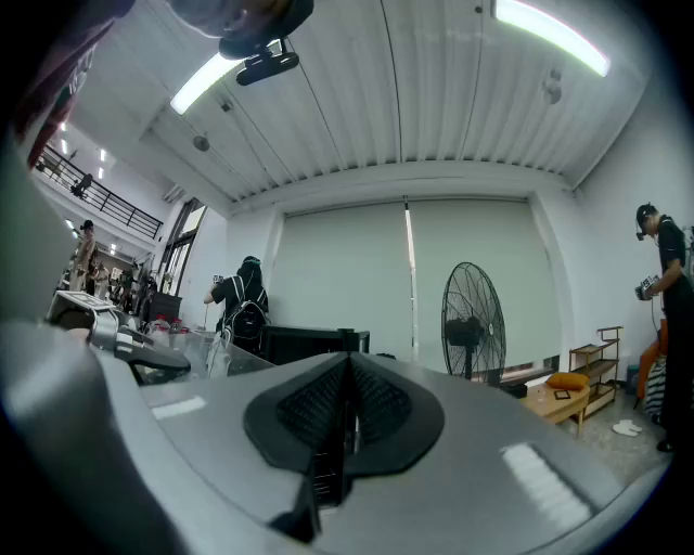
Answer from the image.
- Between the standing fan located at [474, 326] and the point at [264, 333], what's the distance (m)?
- 1.11 metres.
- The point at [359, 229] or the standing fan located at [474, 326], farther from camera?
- The point at [359, 229].
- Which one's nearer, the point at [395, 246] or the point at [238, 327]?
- The point at [238, 327].
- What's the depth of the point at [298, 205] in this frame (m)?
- 2.26 metres.
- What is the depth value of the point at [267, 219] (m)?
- 2.23 metres.
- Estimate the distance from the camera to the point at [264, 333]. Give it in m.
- 0.60 metres.
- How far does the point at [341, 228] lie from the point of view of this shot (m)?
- 2.08 metres.
